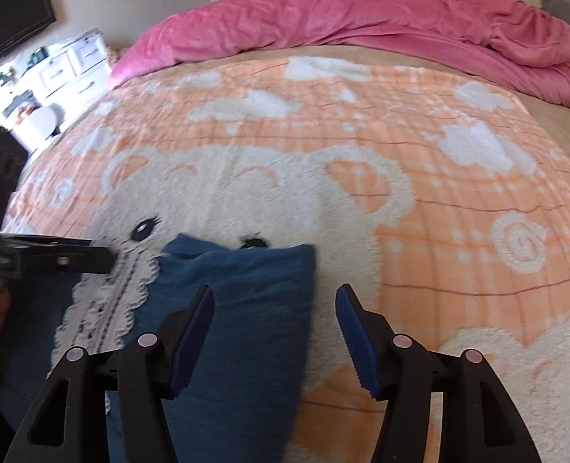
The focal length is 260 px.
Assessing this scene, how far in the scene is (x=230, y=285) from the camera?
5.79 inches

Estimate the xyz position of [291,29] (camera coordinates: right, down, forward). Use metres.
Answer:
(0.025, -0.537, 0.540)

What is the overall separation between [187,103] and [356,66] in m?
0.294

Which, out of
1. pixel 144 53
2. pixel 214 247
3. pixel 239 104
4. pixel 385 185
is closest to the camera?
pixel 214 247

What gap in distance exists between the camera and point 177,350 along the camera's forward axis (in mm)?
69

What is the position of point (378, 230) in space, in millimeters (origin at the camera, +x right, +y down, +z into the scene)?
(69, 0, 184)

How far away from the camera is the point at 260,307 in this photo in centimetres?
13.7

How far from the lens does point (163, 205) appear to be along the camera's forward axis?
23.8 centimetres

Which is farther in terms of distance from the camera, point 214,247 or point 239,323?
point 214,247

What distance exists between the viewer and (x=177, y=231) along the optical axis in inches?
8.43

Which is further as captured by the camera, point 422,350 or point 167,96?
point 167,96

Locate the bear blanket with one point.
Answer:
(315, 194)

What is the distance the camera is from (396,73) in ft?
1.109

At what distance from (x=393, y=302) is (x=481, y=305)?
0.216ft

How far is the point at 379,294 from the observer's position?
0.154 meters

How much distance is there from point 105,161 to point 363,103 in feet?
1.240

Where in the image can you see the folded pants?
(239, 330)

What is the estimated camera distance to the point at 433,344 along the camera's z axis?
0.126 m

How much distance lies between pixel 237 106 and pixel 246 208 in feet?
0.684
